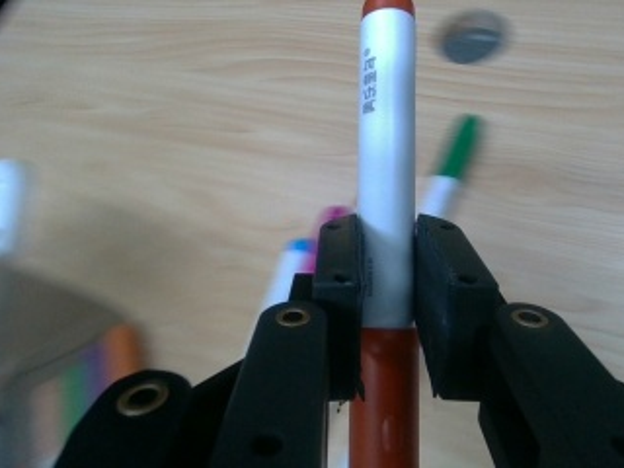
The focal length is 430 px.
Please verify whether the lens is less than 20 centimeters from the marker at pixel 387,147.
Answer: Yes.
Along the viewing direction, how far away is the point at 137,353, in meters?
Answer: That's 0.283 meters.
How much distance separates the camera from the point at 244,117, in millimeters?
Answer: I'd estimate 337 millimeters.
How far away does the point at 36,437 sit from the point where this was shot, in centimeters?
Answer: Roughly 29.6 centimeters.
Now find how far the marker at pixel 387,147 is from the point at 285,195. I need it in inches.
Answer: Estimated: 7.8 inches.
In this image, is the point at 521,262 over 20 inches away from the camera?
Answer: No.
